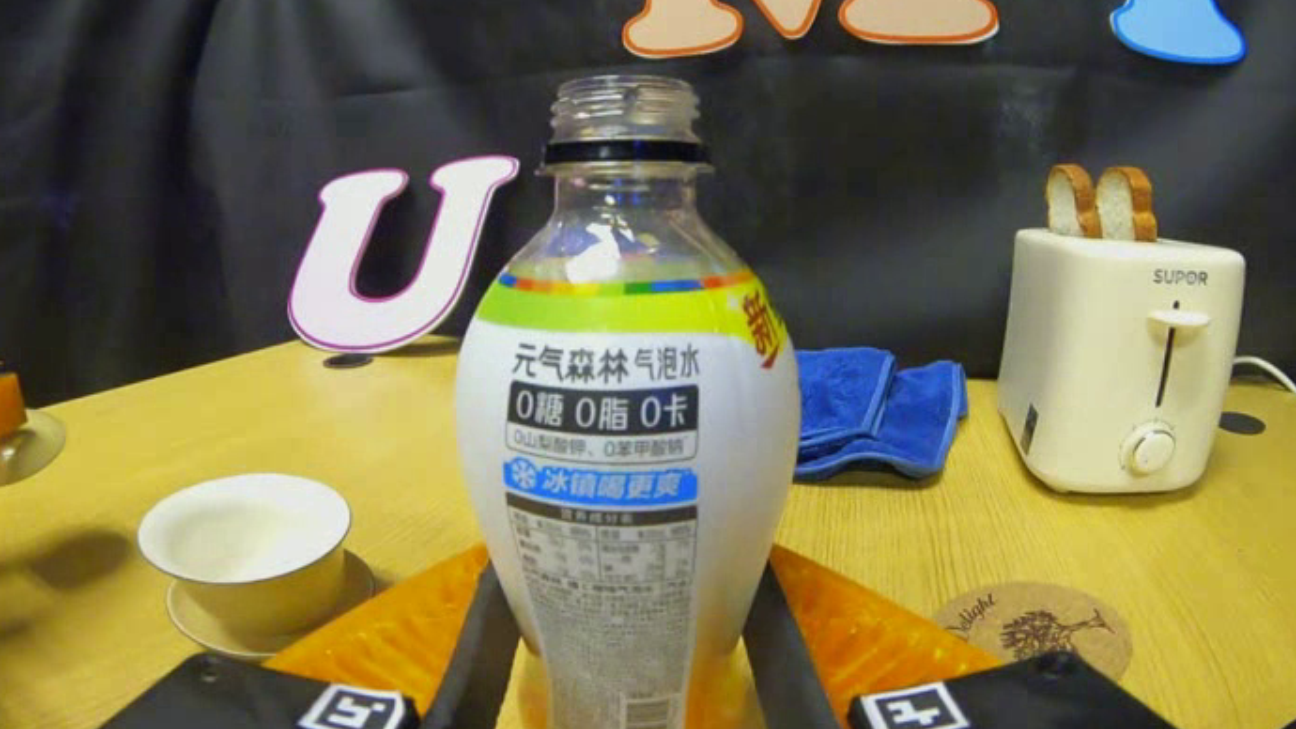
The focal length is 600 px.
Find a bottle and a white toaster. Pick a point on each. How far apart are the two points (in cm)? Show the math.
Bottle: at (624, 378), depth ≈ 8.3 cm
White toaster: at (1126, 303), depth ≈ 24.6 cm
Gap in the image plane ≈ 26.5 cm
Depth gap = 24.6 − 8.3 = 16.3 cm
Straight-line distance = √(gap in the image plane² + depth gap²) = √(26.5² + 16.3²) = 31.1 cm
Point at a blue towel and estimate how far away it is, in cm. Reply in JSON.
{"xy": [925, 406], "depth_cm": 43.8}
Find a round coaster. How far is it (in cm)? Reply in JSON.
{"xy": [1017, 617], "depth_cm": 18.6}
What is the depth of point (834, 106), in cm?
54.5
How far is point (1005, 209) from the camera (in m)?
0.497
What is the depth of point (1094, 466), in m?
0.262
